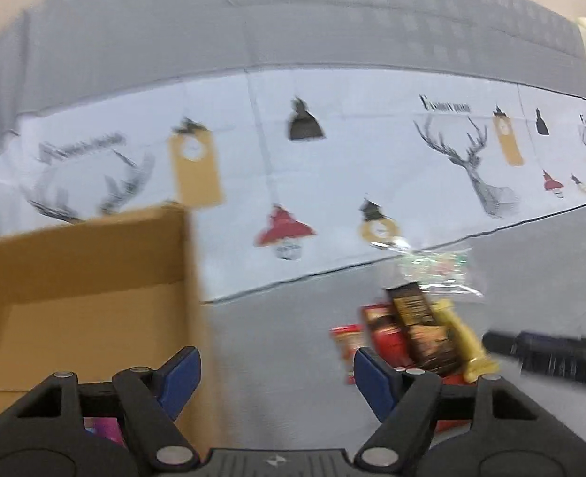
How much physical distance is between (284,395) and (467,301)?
264mm

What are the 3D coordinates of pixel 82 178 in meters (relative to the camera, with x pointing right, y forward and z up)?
(-0.286, 0.413, 0.087)

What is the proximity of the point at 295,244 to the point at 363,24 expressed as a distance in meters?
0.418

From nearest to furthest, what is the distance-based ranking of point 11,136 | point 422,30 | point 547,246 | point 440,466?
point 440,466 < point 11,136 < point 547,246 < point 422,30

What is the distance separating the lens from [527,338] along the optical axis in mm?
199

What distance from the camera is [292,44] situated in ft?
1.663

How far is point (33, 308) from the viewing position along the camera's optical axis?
13.46 inches

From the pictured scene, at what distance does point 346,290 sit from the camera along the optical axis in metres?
0.428

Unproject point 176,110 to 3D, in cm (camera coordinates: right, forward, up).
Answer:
(-16.3, 45.6, 18.4)

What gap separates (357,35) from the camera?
0.535m

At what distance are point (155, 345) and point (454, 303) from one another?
0.358 meters

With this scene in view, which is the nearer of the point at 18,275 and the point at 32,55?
the point at 18,275

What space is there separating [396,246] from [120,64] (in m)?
0.491

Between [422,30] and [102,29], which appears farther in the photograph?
[422,30]

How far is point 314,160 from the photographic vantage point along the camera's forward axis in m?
0.505

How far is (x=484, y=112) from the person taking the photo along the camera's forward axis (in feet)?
2.012

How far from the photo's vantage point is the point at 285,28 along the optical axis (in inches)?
19.75

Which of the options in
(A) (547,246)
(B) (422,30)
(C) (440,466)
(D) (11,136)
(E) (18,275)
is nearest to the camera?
(C) (440,466)

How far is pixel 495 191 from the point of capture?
569 millimetres

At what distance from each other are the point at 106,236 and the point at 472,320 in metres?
0.438

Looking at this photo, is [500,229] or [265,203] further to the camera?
[500,229]

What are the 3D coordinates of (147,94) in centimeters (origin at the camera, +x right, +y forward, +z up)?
(-20.7, 44.5, 21.2)

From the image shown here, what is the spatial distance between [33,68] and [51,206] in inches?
9.66
